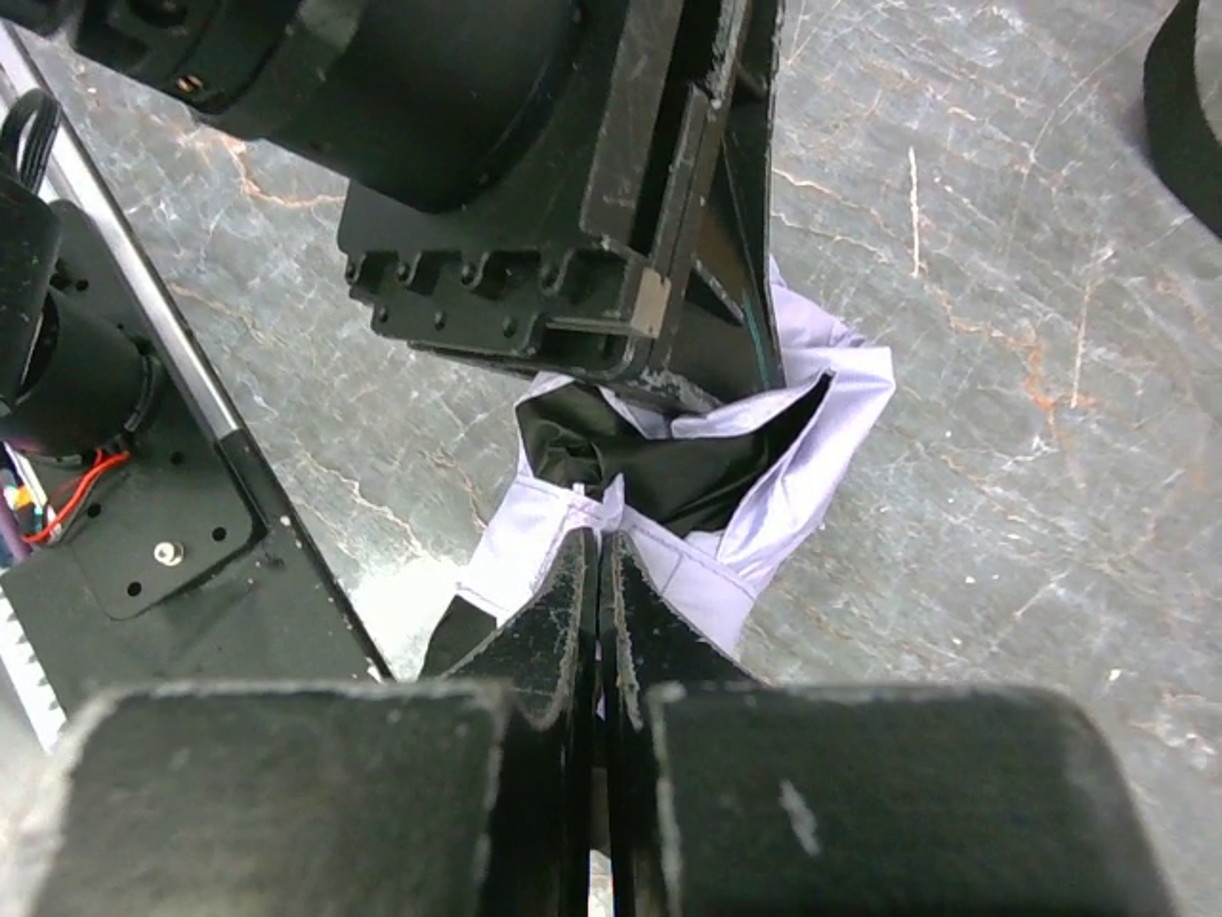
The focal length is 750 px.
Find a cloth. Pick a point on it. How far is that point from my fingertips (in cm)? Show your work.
Where the fingertips would meet: at (597, 550), depth ≈ 14.9 cm
Cloth: at (718, 491), depth ≈ 16.3 cm
Forward = object depth - fingertip depth = 16.3 - 14.9 = 1.4 cm
Right of the fingertips ≈ 2.6 cm
Down from the fingertips ≈ -1.1 cm
Straight-line distance = sqrt(forward^2 + right^2 + down^2) = sqrt(1.4^2 + 2.6^2 + (-1.1)^2) = 3.2 cm
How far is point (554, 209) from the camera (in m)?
0.11
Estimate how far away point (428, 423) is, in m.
0.33
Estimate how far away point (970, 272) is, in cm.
34.2
